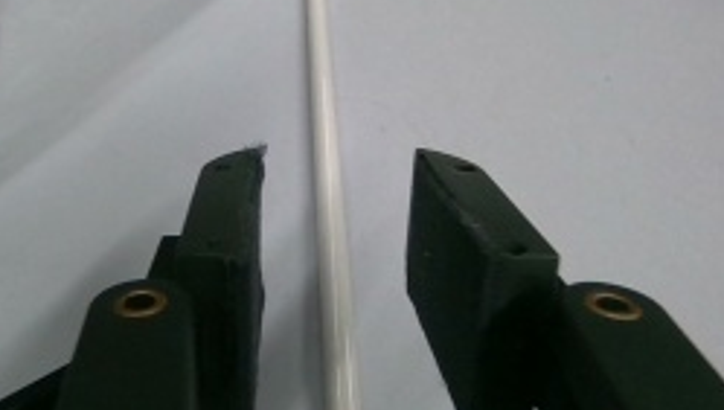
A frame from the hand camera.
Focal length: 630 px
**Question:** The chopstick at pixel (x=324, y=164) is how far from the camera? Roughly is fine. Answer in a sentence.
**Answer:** Seen from the camera, the chopstick at pixel (x=324, y=164) lies at a depth of 6 inches.

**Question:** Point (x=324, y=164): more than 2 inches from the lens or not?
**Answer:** yes

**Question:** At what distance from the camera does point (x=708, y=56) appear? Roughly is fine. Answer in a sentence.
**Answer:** The range from the camera to point (x=708, y=56) is 8 inches.

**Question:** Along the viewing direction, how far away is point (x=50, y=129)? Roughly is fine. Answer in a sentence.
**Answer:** The z-distance from the camera to point (x=50, y=129) is 5 inches.

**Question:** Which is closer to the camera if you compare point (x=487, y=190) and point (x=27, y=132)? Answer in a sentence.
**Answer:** In the comparison between point (x=487, y=190) and point (x=27, y=132), the closer to the camera is point (x=487, y=190).

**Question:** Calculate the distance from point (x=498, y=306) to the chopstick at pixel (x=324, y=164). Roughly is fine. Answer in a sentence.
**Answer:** distance from point (x=498, y=306) to the chopstick at pixel (x=324, y=164) is roughly 3 inches

